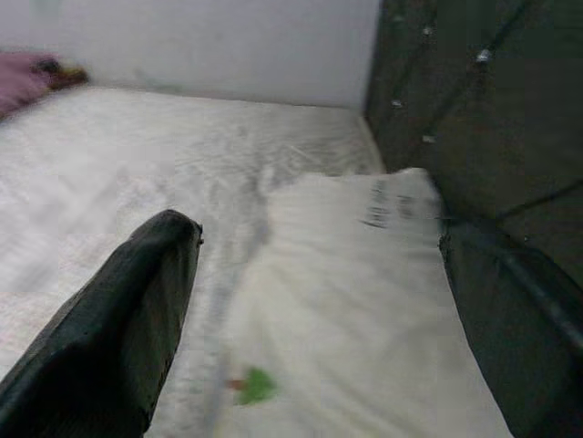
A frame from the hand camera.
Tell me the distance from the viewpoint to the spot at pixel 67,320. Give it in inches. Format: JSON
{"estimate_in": 2.3}
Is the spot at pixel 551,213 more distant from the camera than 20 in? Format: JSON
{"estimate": false}
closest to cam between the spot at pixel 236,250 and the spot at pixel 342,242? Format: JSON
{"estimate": "spot at pixel 342,242"}
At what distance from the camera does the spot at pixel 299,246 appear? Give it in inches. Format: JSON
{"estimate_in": 18.4}
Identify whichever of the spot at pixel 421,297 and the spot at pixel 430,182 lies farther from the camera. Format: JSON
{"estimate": "spot at pixel 430,182"}
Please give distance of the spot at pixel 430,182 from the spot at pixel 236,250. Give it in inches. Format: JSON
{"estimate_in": 14.8}
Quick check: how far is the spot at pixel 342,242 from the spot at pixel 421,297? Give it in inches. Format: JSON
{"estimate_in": 4.4}
